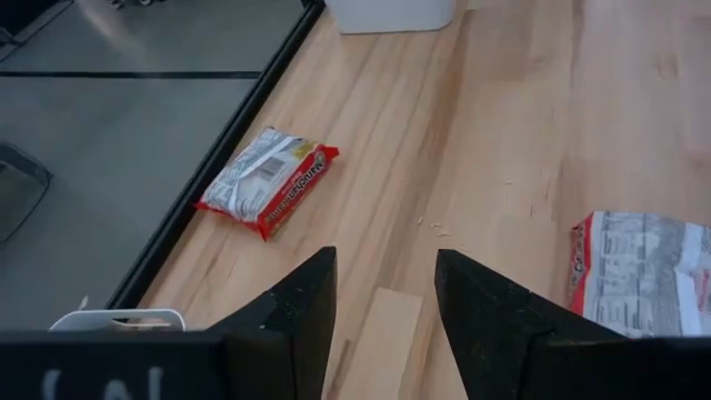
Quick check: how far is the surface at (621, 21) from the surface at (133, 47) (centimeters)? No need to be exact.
Roughly 353 centimeters

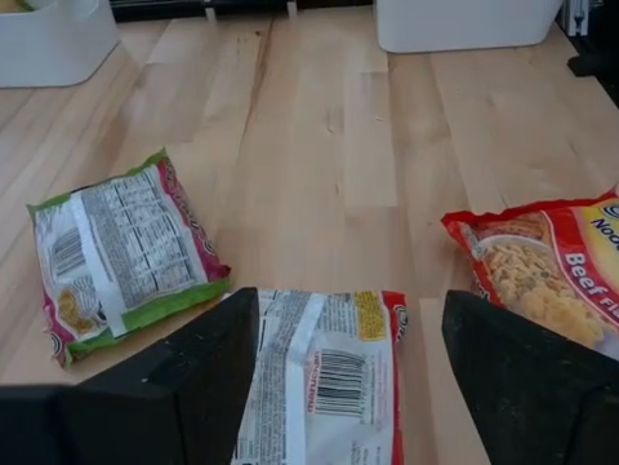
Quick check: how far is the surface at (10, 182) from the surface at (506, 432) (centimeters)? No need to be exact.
Roughly 43 centimeters

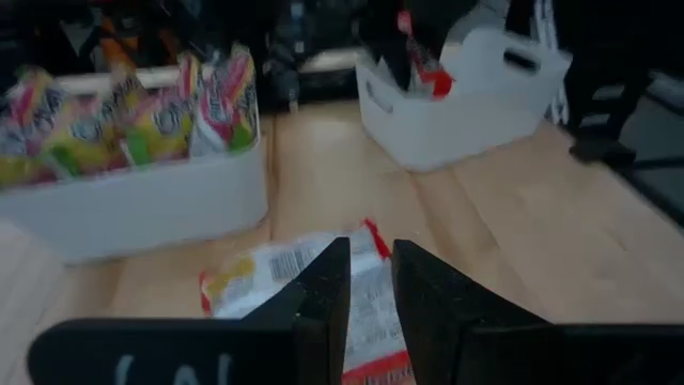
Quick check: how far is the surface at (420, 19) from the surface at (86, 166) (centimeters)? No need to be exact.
Roughly 28 centimeters

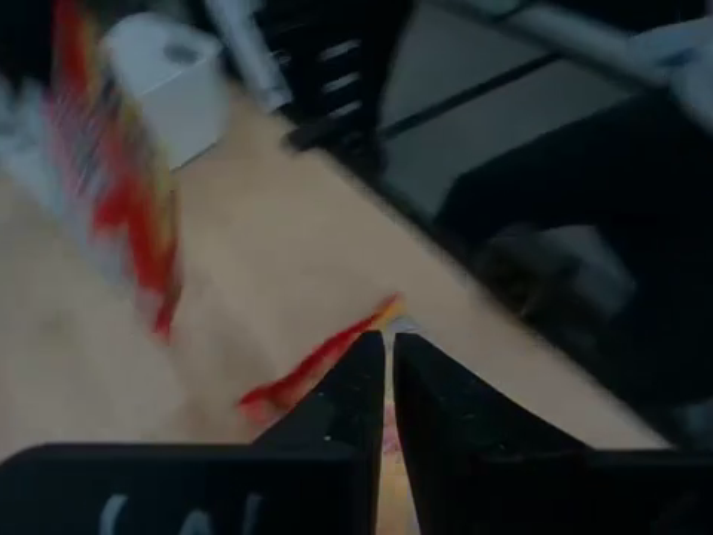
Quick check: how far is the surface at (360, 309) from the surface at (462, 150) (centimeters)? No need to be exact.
Roughly 153 centimeters

